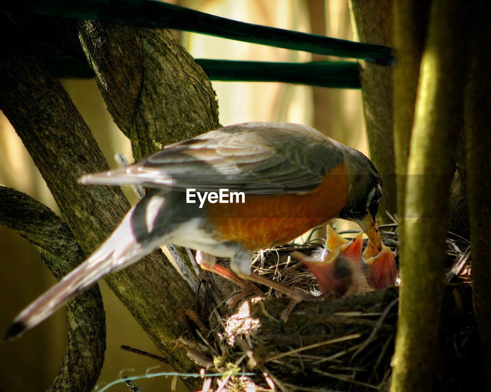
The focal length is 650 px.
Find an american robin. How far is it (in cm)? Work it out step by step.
Position in the image: (230, 228)
Edge pixels: (9, 328), (366, 157)
Span in pixels = √((366 - 9)² + (328 - 157)²) = 396 px
Physical span ≈ 22.5 cm
Distance from the camera = focal length · physical span / span in pixels = 650 · 22.5 / 396 = 36.9 cm
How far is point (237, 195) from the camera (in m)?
0.364
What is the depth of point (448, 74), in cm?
27.1
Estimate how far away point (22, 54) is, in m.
0.379
